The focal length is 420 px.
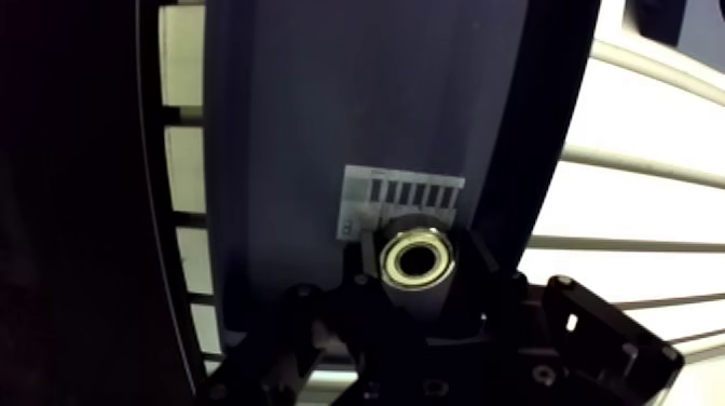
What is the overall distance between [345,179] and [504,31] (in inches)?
3.37

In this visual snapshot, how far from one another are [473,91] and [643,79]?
9.3 cm

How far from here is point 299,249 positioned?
183mm

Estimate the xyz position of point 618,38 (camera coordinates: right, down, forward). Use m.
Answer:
(0.119, -0.074, 0.142)

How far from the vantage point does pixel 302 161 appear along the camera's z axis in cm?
16.1

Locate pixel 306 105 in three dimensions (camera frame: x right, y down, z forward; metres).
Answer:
(-0.015, -0.038, 0.150)

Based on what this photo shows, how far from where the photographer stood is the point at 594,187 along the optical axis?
18.1 cm

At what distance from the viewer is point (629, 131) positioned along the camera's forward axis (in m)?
0.17

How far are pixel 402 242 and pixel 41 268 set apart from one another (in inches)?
7.72

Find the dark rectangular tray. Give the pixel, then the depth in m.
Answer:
(324, 109), 0.151 m

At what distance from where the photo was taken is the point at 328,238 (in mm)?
180

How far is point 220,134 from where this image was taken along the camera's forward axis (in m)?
0.15

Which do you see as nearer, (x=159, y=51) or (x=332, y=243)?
(x=159, y=51)

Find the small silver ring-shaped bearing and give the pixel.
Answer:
(415, 261)

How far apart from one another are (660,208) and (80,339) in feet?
1.18

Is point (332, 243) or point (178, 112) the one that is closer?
point (178, 112)

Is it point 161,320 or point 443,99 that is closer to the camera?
point 443,99

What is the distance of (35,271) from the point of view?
0.19m

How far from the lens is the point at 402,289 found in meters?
0.18
